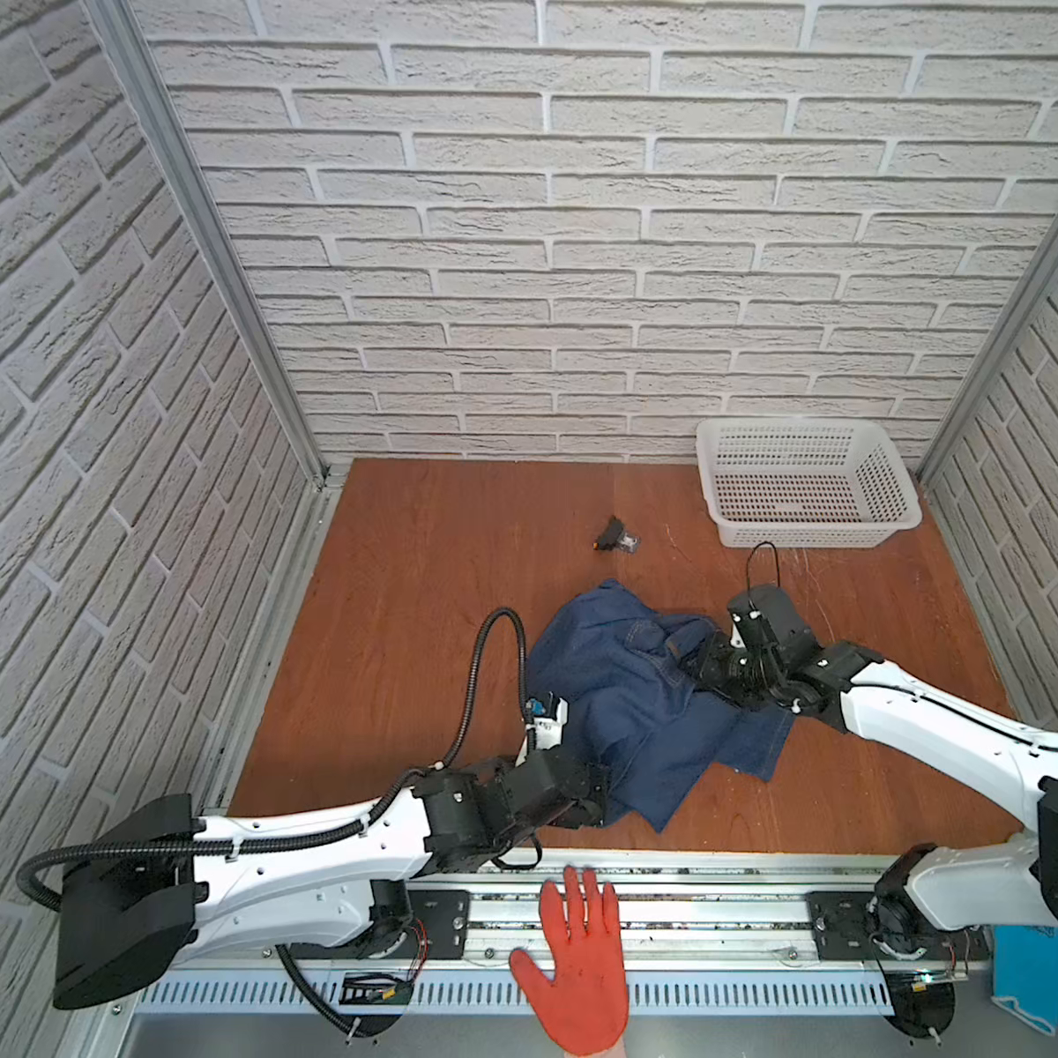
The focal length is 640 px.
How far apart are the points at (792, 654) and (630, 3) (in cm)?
74.6
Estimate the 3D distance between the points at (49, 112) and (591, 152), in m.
0.586
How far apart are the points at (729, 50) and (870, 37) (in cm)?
16.4
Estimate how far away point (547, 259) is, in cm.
96.5
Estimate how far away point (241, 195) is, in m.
0.883
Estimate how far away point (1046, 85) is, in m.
0.787
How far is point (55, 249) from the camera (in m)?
0.643
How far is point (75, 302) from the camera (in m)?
0.676
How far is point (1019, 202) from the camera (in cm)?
89.9
